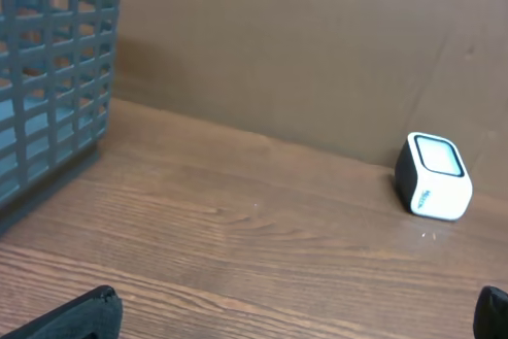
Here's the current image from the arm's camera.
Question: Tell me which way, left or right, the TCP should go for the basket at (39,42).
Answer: It's left for the basket at (39,42).

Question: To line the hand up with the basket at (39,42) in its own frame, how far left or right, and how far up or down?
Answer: Move the gripper 20.1 centimetres left and 5.9 centimetres up.

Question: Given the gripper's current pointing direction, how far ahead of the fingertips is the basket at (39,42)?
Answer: Something like 21.3 centimetres.

